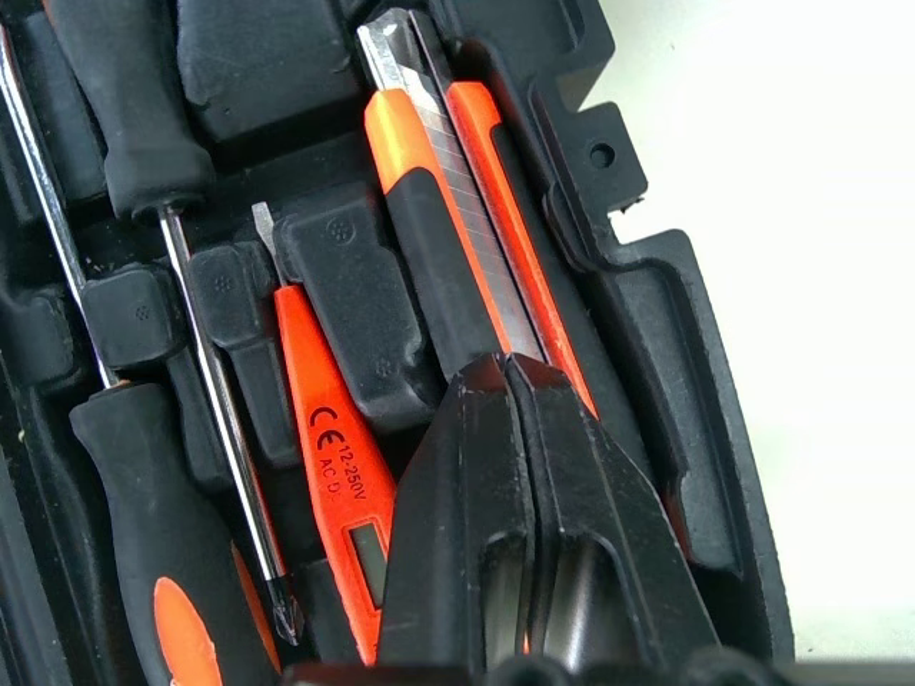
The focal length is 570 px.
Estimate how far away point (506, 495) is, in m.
0.062
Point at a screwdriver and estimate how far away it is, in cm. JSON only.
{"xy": [129, 129], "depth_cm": 10.9}
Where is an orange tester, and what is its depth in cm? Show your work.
Position in the image: (332, 456)
Edge pixels: (308, 478), (385, 463)
Apparent size = √((385 - 308)² + (478 - 463)²) = 78 px
Actual size ≈ 1.5 cm
Distance = focal length × actual size / apparent size = 570 × 1.5 / 78 = 11.0 cm
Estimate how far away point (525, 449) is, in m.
0.070
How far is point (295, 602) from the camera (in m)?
0.113
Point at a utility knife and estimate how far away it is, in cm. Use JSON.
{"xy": [429, 202], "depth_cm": 10.7}
